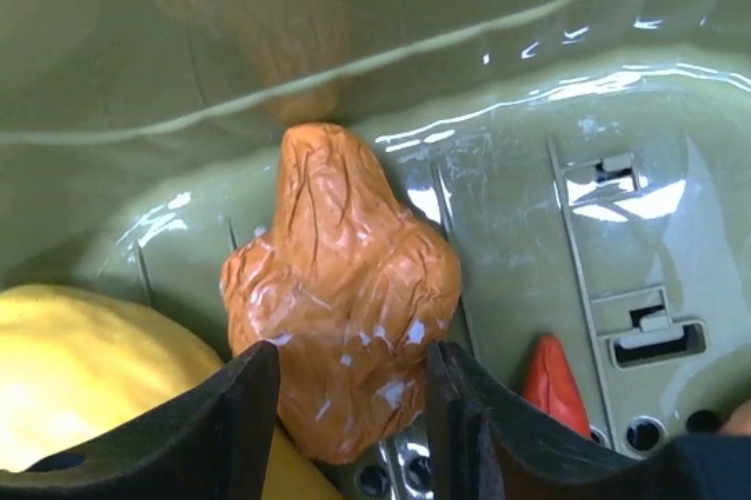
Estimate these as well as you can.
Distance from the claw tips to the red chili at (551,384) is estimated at 54 mm.
